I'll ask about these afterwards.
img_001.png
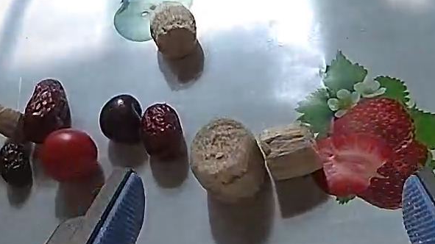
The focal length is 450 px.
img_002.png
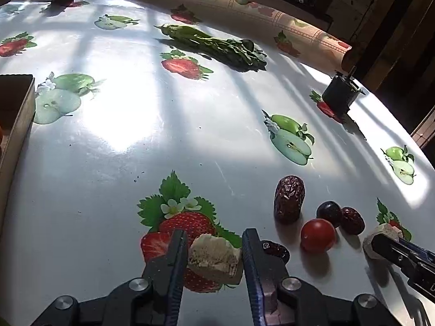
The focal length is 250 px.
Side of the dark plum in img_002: right.
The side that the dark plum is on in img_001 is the left.
